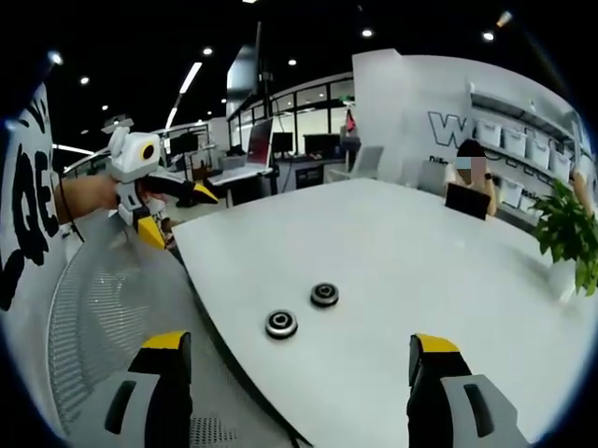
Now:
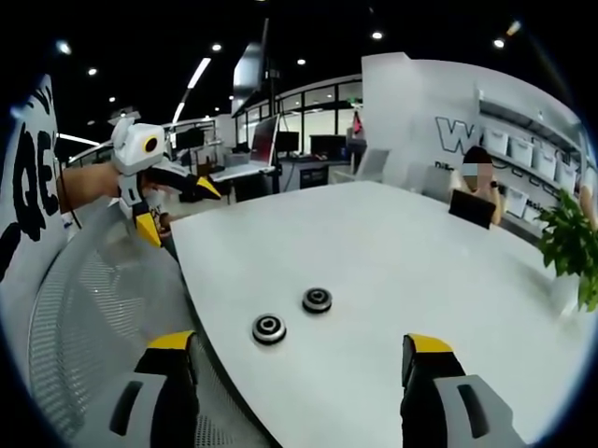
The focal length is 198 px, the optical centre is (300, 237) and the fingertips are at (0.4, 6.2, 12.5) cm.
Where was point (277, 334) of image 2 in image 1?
[289, 329]
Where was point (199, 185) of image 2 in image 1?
[196, 190]
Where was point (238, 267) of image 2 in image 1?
[242, 268]
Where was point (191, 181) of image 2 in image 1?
[187, 187]
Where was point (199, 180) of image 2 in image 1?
[195, 186]
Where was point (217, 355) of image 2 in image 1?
[232, 353]
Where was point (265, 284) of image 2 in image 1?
[273, 282]
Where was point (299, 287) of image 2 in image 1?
[306, 284]
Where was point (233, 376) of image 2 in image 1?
[250, 374]
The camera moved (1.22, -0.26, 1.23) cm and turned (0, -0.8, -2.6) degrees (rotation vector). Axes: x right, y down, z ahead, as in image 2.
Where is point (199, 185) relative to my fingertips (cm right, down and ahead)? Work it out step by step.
Match in image 1: (196, 190)
Lens distortion: too large to triangulate
Depth by eye ≈ 26.7 cm
Right of the camera ≈ -15.5 cm
Down from the camera ≈ -8.0 cm
Offset = (right, down, depth) - fingertips = (-15.5, -8.0, 26.7) - (0.4, 6.2, 12.5) = (-15.9, -14.2, 14.2) cm
If I closed now, would that point be between the fingertips? no
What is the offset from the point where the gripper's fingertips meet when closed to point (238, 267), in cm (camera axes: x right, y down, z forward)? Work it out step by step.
Match in image 1: (242, 268)
Lens distortion: small
With the camera's turn undone = (242, 268) rotated by (0, 0.8, 2.6) degrees = (244, 265)
Shift in x = 244 - 238 = 6 px, too small to triangulate
Depth by eye ≈ 36.4 cm
Right of the camera ≈ -12.0 cm
Down from the camera ≈ 5.8 cm
Offset = (right, down, depth) - fingertips = (-12.0, 5.8, 36.4) - (0.4, 6.2, 12.5) = (-12.4, -0.4, 23.9) cm
If I closed now, would that point be between the fingertips? no
